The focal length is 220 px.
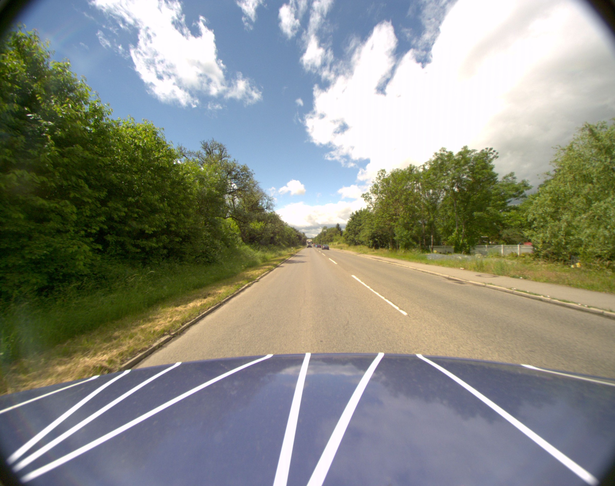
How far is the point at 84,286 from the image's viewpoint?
6196mm

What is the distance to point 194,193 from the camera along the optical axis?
37.8 feet

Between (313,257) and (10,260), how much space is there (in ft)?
75.5

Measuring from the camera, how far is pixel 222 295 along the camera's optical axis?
6.85 m

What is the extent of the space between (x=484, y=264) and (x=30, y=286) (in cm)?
1641

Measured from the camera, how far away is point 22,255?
15.2 ft

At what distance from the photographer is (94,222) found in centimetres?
663

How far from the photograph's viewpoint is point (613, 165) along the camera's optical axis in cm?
740

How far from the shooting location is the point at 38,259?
4.70 m

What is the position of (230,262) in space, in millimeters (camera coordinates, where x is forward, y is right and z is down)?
(14633, -5309, 1171)

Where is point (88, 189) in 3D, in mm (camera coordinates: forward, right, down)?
(6592, -6726, -1709)

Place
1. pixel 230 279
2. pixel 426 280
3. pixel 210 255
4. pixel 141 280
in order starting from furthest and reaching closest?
1. pixel 210 255
2. pixel 230 279
3. pixel 426 280
4. pixel 141 280

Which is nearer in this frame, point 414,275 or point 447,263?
point 414,275

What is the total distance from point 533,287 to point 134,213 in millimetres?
14287

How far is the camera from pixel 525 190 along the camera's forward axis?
21.1 metres

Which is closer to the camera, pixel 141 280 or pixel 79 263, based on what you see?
pixel 79 263

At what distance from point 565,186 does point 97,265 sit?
54.9ft

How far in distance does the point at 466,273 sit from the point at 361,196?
27.9m

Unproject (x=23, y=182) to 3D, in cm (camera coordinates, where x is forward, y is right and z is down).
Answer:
(450, -593, -131)

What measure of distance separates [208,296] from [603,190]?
14278 mm

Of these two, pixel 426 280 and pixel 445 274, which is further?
pixel 445 274

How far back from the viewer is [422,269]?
13482 mm

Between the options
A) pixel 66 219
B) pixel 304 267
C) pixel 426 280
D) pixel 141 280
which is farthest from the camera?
pixel 304 267
